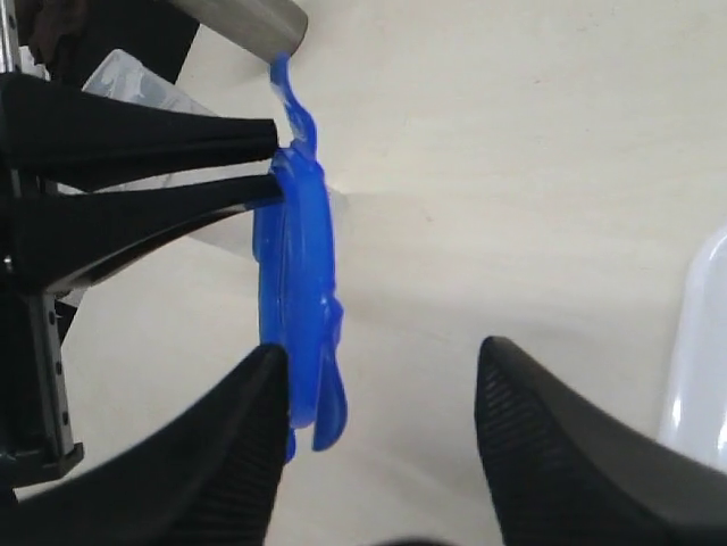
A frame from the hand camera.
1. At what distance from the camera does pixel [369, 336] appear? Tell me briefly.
Roughly 0.340 m.
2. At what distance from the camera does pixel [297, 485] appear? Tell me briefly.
Roughly 0.335 m.
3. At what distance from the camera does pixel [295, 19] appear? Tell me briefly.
Roughly 0.543 m.
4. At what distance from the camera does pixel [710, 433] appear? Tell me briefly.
Roughly 0.201 m.
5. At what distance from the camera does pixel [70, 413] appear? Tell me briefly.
Roughly 0.613 m.
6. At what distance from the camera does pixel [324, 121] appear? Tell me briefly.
Roughly 0.470 m.
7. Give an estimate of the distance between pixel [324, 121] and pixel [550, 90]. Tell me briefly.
Around 0.210 m, point to point.
